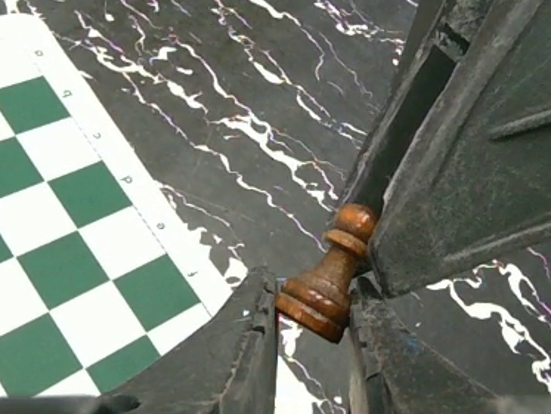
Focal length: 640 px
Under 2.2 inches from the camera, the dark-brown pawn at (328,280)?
No.

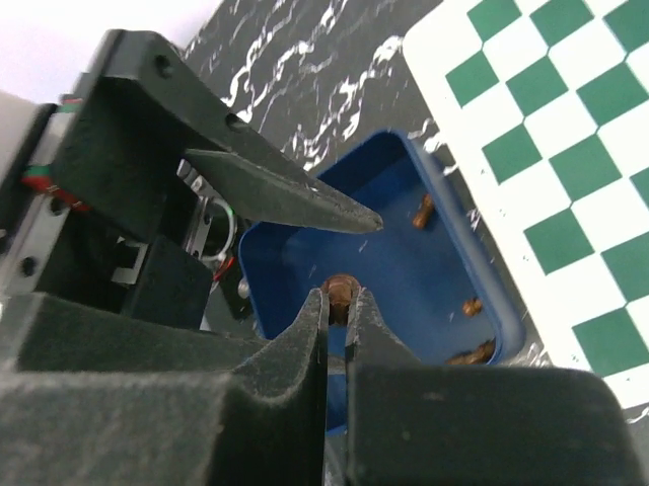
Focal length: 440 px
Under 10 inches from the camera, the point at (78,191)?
Yes.

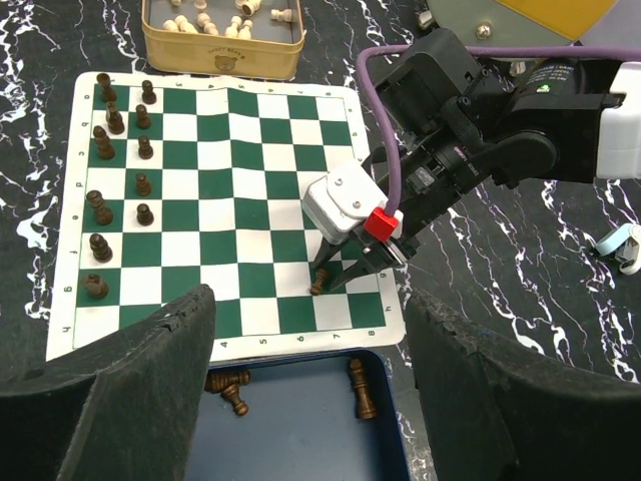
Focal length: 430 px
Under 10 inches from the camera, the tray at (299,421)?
No.

